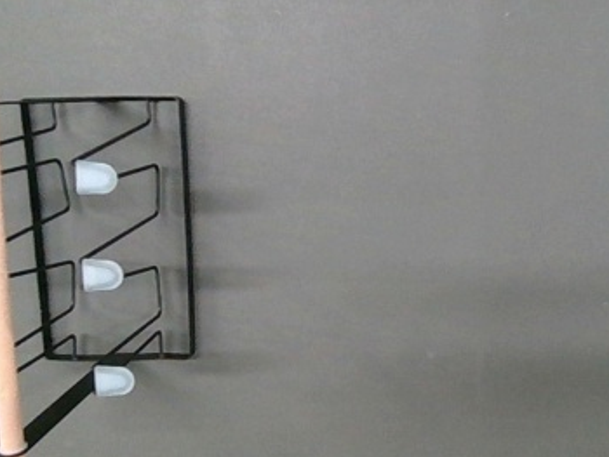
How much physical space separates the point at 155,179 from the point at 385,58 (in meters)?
0.22

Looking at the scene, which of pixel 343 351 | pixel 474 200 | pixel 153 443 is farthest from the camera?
pixel 153 443

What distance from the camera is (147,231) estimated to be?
595 millimetres

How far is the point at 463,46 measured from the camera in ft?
1.75

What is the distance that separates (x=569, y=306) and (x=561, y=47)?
21.6 cm

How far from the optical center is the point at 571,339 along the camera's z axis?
0.56 m

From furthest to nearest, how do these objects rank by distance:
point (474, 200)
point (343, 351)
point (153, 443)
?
point (153, 443)
point (343, 351)
point (474, 200)

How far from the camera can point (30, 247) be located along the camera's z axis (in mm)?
611

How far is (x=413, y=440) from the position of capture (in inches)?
23.50

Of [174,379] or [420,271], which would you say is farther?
[174,379]

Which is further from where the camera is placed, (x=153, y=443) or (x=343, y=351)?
(x=153, y=443)

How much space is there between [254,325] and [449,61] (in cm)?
27.8

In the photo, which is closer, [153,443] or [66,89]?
[66,89]

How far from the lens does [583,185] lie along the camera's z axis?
537mm

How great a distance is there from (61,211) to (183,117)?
0.13 metres

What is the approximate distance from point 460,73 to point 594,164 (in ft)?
0.44

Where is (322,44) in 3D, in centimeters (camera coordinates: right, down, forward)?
(1.6, -14.7, 54.8)

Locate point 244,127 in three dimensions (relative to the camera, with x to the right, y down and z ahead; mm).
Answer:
(-47, -82, 568)

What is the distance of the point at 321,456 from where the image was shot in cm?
61.1

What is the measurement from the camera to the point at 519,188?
1.789ft

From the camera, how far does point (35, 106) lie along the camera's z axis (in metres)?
0.59

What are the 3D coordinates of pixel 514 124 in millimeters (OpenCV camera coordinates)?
(171, -85, 537)
